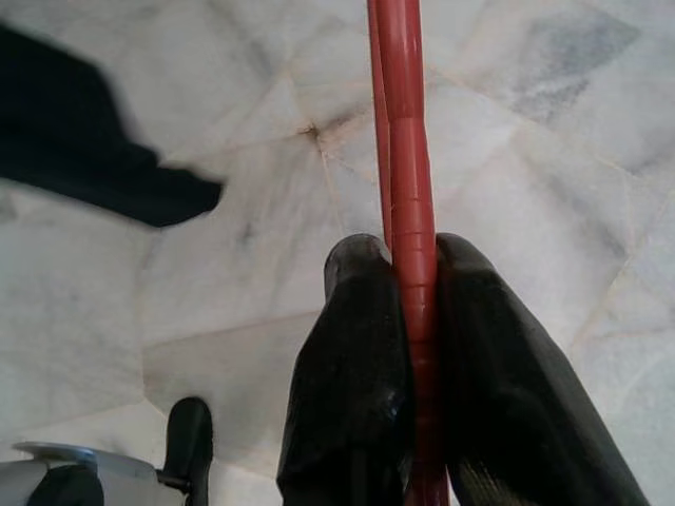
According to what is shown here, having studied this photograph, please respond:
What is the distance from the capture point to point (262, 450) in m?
0.628

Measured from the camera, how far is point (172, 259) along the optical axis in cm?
71.2

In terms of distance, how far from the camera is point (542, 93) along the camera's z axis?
0.729 meters

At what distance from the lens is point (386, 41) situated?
8.2cm

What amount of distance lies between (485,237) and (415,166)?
639 millimetres

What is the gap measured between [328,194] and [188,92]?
358 mm

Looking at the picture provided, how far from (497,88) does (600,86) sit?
174 millimetres

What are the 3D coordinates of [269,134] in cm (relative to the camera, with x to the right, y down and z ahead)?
(-12.2, -20.7, 75.5)

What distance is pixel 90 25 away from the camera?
0.865m

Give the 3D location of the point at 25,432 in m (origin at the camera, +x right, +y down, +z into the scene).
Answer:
(-0.499, 0.289, 0.680)

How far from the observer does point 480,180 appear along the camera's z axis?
2.297ft

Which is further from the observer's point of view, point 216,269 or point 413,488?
point 216,269

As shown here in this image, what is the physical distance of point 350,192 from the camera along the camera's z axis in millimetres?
708

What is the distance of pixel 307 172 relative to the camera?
2.378 ft

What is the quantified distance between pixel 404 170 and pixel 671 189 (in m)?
0.794

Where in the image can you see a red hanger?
(406, 125)
